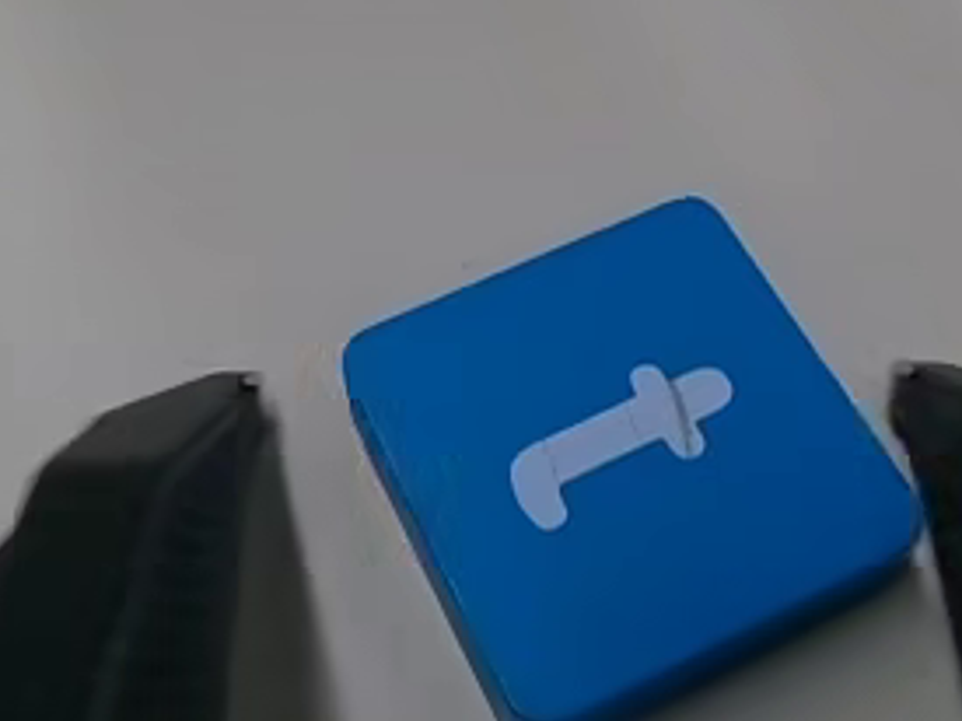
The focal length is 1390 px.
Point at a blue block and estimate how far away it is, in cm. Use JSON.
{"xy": [627, 460], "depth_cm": 9.9}
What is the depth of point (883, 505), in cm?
9.7
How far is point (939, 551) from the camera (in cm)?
10.1
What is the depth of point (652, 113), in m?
0.13
